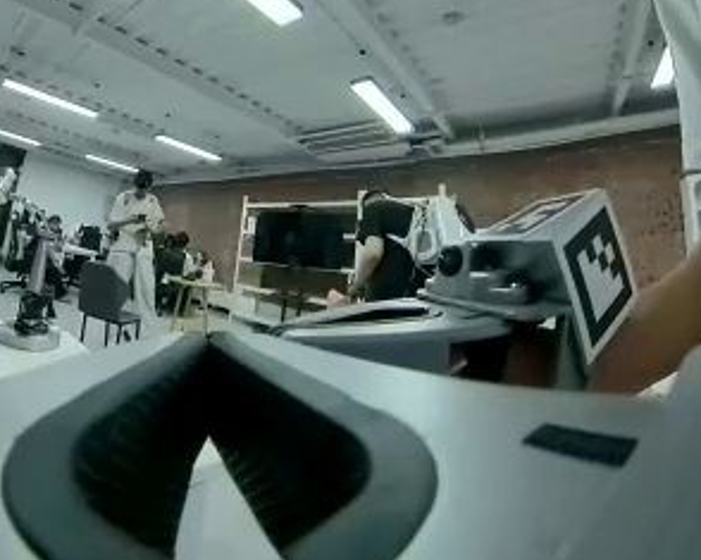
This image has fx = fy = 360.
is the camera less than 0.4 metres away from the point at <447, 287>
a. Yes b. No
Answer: a
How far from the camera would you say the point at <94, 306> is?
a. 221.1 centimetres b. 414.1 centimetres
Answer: a
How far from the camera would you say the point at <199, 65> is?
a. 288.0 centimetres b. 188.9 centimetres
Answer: a
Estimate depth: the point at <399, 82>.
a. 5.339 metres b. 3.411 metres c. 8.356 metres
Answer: b
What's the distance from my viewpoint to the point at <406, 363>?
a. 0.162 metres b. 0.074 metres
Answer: a
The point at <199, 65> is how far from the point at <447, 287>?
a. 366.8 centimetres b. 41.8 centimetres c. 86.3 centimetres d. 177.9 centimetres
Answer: a
